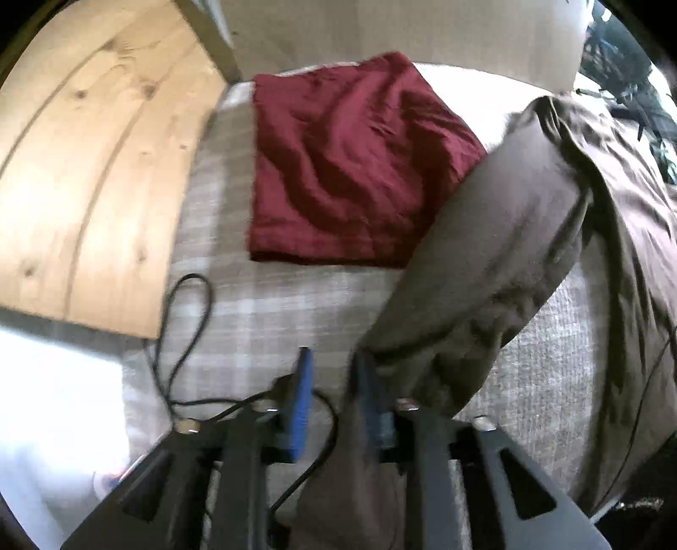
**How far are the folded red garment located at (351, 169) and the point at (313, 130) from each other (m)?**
Around 0.052 m, point to point.

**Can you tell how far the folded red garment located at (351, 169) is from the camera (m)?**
0.159 m, roughly.

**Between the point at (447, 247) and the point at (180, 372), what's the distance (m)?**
Estimated: 0.192 m.

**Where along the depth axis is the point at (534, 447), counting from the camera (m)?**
Roughly 0.114 m.

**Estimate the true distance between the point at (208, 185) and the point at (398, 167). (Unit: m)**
About 0.159 m, straight-line.

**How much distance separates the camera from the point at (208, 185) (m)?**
Around 0.197 m.

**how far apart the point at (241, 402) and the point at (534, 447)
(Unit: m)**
Just about 0.204 m.

